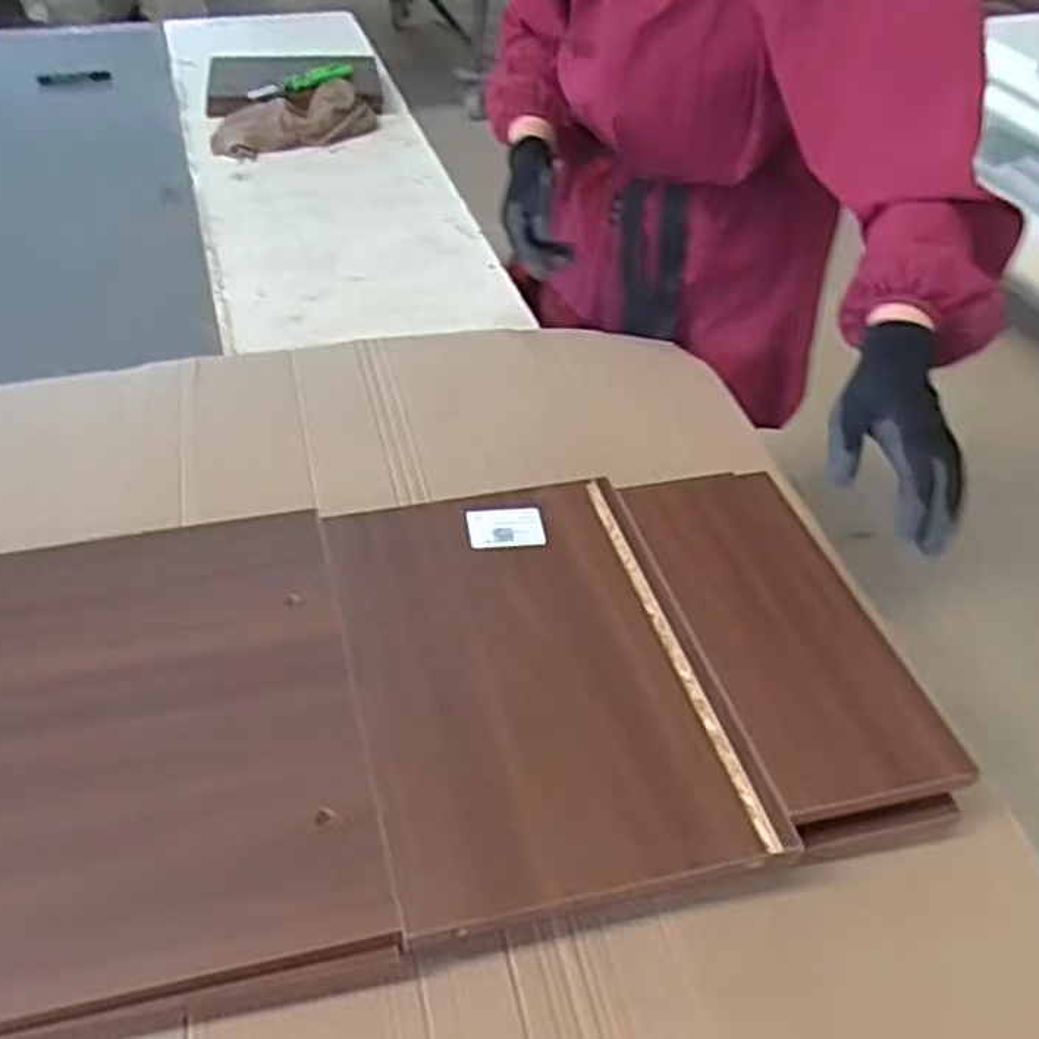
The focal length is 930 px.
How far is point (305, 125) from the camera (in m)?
1.554
